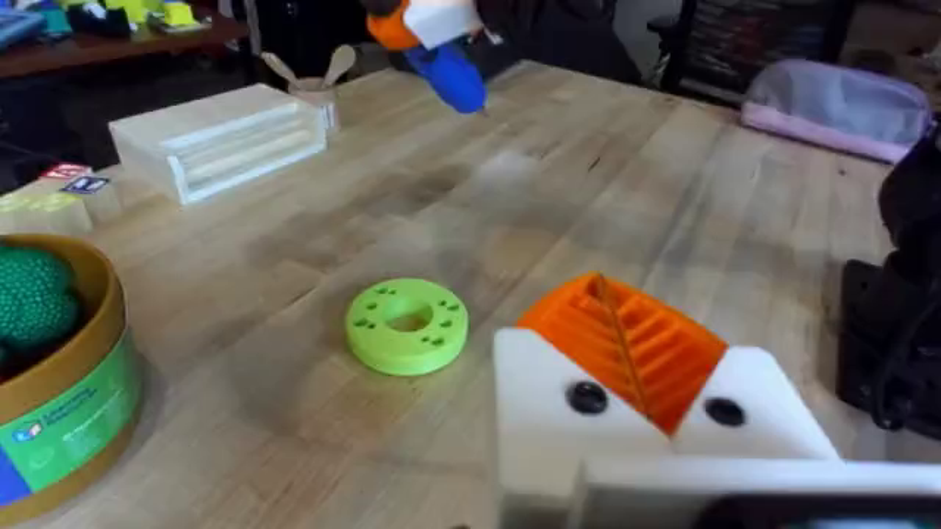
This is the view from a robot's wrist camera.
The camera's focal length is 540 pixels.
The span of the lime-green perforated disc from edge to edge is 87 mm.
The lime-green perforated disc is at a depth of 415 mm.
